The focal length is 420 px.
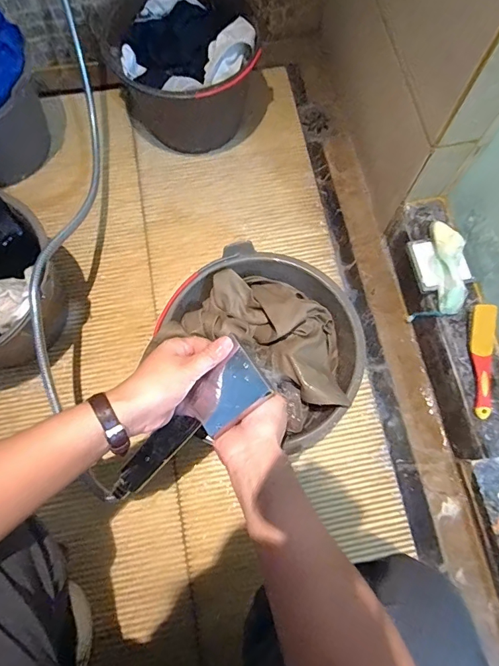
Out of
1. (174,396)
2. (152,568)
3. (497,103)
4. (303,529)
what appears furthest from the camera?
(152,568)

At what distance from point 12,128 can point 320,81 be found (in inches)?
23.77

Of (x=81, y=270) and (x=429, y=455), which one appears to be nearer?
(x=429, y=455)

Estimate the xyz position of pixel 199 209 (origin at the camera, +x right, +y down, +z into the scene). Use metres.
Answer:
(-0.096, -0.236, 0.809)

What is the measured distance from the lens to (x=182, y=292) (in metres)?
0.58

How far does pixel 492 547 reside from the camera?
24.17 inches

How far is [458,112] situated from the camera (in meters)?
0.51

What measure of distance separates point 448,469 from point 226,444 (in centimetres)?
44.9

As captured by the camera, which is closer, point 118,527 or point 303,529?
point 303,529

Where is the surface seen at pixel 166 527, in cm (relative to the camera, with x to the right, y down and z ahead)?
(-12.7, 29.9, 64.6)

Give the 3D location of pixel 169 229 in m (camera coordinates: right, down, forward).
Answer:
(-0.150, -0.195, 0.798)

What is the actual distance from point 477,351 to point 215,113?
622 mm

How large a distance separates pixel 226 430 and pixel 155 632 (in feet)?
1.28

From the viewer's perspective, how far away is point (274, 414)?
1.347ft

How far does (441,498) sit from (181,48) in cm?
87.1

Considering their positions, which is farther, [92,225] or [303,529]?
[92,225]

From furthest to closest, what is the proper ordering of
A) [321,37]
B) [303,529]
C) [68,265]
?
[321,37] → [68,265] → [303,529]

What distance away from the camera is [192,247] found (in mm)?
784

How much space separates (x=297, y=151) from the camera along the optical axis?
2.721ft

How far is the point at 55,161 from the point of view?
32.26 inches

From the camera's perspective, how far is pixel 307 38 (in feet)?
2.84

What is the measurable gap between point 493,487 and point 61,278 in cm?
77.7

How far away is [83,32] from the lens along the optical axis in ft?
2.81
